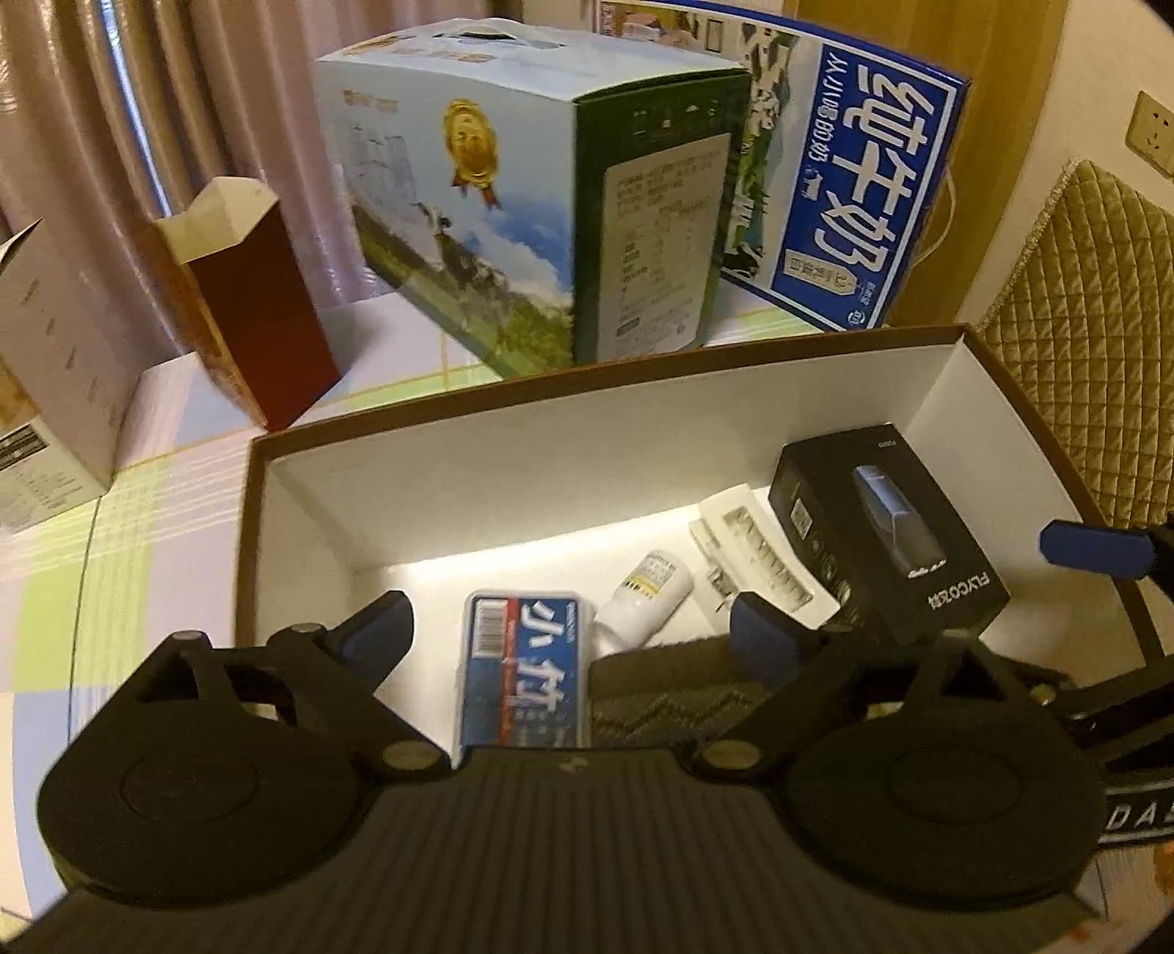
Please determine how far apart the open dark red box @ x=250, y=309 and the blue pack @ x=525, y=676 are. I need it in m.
Somewhere around 0.219 m.
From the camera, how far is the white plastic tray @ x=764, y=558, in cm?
That's 23.3 cm.
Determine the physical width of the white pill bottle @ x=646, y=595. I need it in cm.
Something like 2.6 cm.
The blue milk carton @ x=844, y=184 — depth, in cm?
27.7 cm, roughly.
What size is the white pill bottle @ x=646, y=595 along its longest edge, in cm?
I'd say 5.5 cm.
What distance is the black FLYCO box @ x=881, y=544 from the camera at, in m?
It's about 0.211 m away.
